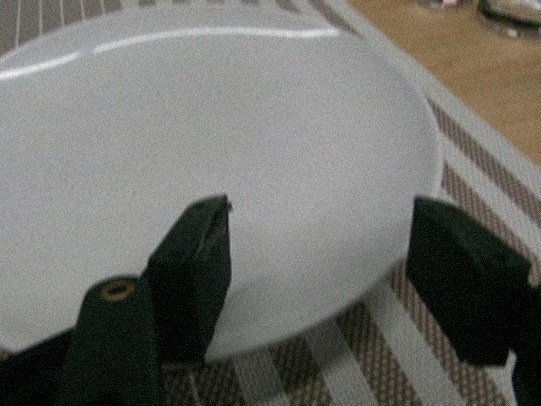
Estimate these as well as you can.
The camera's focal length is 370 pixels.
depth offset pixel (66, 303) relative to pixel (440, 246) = 26 mm
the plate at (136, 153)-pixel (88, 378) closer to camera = pixel (88, 378)
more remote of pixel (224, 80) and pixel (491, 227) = pixel (224, 80)
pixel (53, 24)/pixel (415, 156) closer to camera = pixel (415, 156)
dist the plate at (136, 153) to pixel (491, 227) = 145 mm
